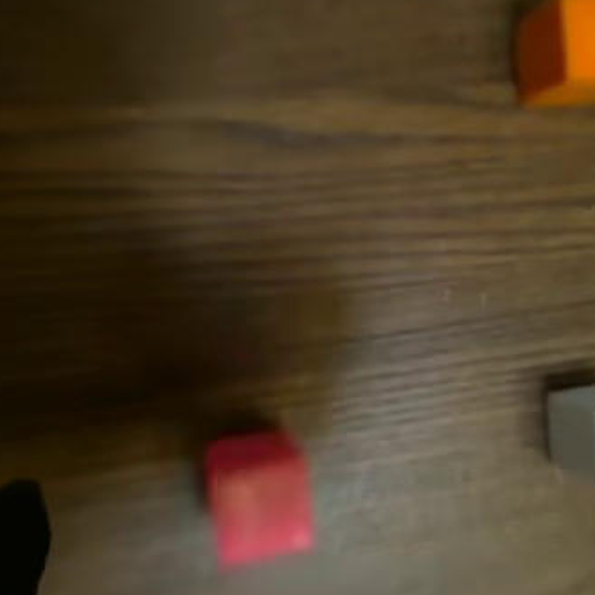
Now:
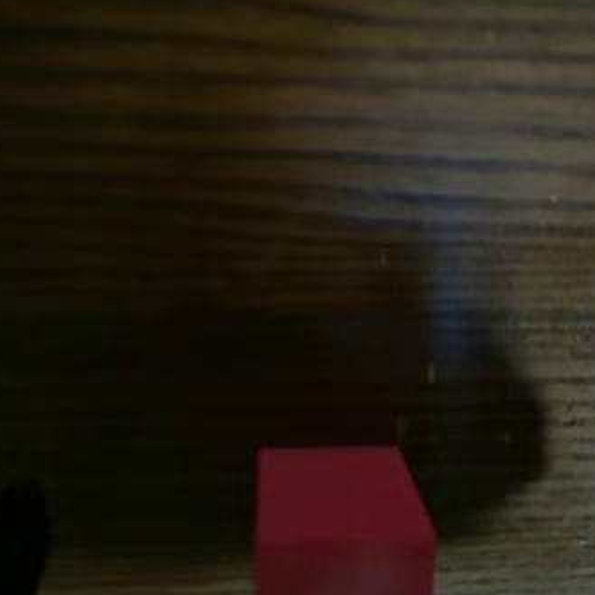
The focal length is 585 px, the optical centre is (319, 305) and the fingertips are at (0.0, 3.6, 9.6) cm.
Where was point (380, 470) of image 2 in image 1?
[273, 441]
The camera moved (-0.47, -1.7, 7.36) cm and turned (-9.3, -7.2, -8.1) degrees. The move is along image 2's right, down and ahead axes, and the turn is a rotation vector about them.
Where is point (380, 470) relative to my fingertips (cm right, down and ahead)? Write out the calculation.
Match in image 1: (273, 441)
Lens distortion: small
Corrected for the turn = (273, 441) rotated by (9.3, 7.2, 8.1) degrees = (335, 341)
Disparity in y = 341 - 470 = -129 px
Pixels from centre = 341 - 305 = 36 px
Depth = (focal length * move down - pixels from centre * move ahead) / disparity = (585 * (-1.7) - 36 * 7.36) / (-129) = (-994.5 - 264.96) / (-129) = -1259.46 / (-129) = 9.8 cm
Right of the camera = (x - centre x) * depth / focal length = (380 - 319) * 9.8 / 585 = 1.0 cm
Down from the camera = (y - centre y) * depth / focal length = (470 - 305) * 9.8 / 585 = 2.8 cm
From the fingertips = (right, down, depth) - fingertips = (1.0, 2.8, 9.8) - (0.0, 3.6, 9.6) = (1.0, -0.8, 0.2) cm
Is that point where the fingertips would close? maybe
